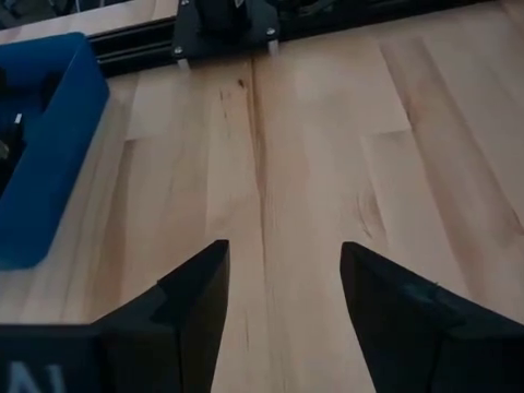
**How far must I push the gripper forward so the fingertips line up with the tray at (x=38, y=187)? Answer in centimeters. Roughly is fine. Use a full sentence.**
Only counting the approach direction, the tray at (x=38, y=187) is forward of the fingertip plane by 19 cm.

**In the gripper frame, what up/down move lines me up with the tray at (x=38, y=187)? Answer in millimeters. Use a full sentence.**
The gripper's vertical error to the tray at (x=38, y=187), expressed in its own frame, is 37 mm down.

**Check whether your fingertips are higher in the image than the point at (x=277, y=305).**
Yes.

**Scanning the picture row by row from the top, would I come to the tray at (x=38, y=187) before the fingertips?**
Yes.

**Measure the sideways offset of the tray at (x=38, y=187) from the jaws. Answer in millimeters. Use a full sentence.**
Centering the tool tip on the tray at (x=38, y=187) calls for a sideways translation of 202 mm to the left.

